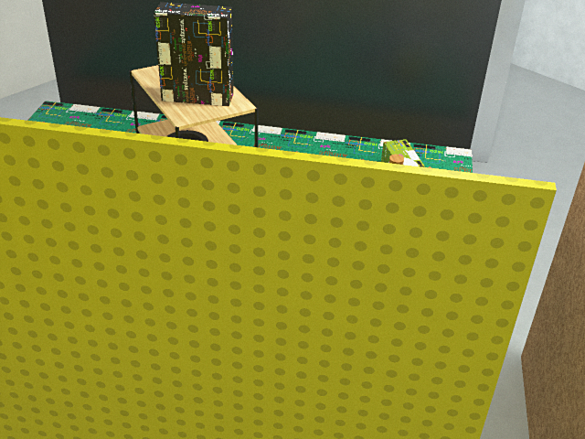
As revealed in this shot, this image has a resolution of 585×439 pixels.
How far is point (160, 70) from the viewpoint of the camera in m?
1.586

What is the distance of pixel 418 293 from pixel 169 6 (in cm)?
79.5

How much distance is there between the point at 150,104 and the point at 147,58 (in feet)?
0.529

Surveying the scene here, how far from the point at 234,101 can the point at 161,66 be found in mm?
178

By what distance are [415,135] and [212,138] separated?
724mm

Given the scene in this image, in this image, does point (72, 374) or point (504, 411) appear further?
point (504, 411)

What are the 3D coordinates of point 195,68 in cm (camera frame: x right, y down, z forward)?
(-20.9, -32.5, 157.4)

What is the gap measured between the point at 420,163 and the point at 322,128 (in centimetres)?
46.5

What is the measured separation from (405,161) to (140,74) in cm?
66.7

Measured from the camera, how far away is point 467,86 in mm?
2116

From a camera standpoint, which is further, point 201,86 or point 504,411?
point 504,411

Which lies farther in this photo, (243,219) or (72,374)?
(72,374)

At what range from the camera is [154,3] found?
212.4 cm

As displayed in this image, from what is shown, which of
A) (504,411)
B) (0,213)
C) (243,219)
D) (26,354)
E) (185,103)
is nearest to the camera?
(243,219)

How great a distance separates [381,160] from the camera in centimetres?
202.0

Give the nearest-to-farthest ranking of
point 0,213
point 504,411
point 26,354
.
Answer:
point 0,213 → point 26,354 → point 504,411

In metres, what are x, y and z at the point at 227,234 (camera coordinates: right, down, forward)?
(-0.110, 0.025, 1.234)

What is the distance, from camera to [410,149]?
77.14 inches

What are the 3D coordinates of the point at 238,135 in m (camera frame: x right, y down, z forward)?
(-0.158, -0.243, 2.128)

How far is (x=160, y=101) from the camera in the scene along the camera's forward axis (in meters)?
1.633

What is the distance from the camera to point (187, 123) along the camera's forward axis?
155.7cm

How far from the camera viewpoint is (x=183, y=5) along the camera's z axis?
5.052 ft

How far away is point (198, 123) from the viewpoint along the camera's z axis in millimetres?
1566
